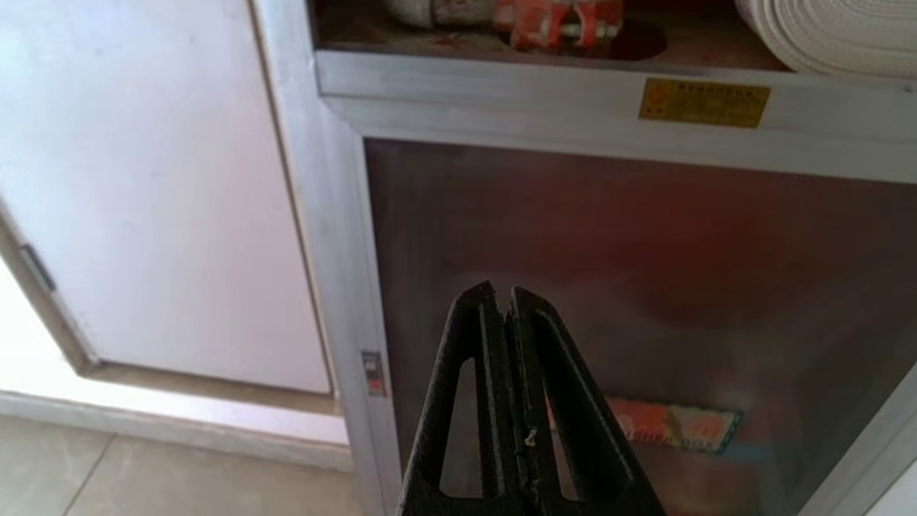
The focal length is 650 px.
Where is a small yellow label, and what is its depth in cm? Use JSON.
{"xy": [687, 101], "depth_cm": 48.4}
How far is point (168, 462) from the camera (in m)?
1.34
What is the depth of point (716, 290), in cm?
61.3
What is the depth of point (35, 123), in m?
0.88
